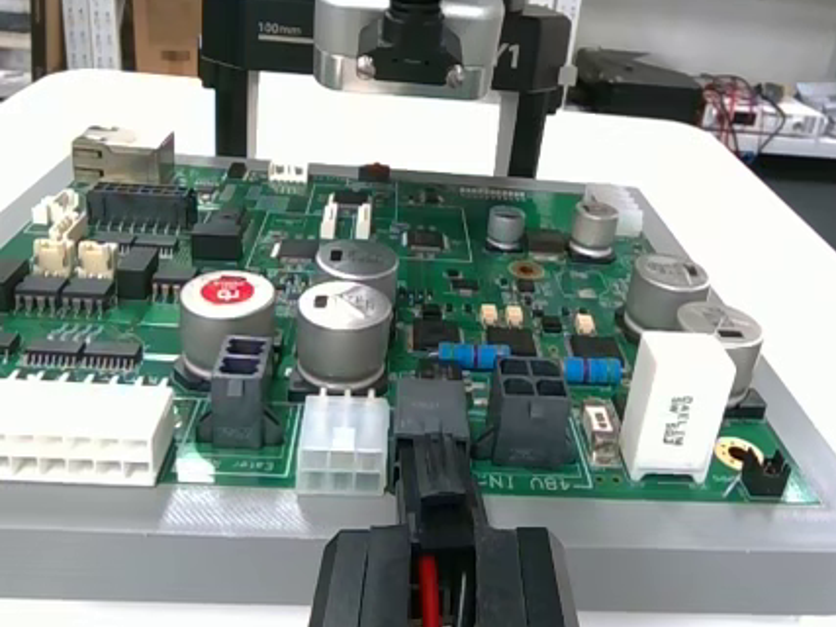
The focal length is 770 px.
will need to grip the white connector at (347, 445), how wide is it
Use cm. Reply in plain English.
The white connector at (347, 445) is roughly 1.5 cm across.
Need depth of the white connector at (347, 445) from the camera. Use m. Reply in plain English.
From the lens, the white connector at (347, 445) is about 0.127 m away.
